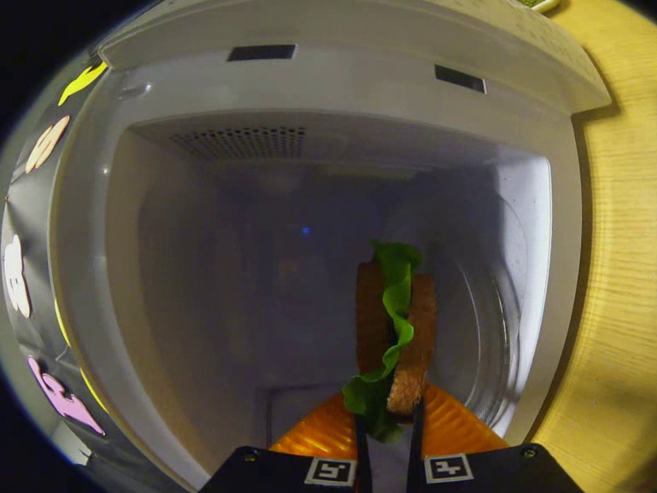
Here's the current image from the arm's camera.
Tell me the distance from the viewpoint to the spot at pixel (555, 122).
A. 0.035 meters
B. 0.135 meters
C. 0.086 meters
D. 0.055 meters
C. 0.086 meters
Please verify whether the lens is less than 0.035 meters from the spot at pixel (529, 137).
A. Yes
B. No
B. No
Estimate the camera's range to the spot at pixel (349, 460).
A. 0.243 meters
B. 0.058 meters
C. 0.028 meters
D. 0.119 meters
B. 0.058 meters
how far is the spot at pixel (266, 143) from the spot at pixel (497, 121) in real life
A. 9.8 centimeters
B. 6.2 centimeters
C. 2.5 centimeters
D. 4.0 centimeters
A. 9.8 centimeters
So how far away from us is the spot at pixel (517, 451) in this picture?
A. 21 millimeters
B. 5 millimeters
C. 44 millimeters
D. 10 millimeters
C. 44 millimeters
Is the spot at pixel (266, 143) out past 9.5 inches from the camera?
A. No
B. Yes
A. No
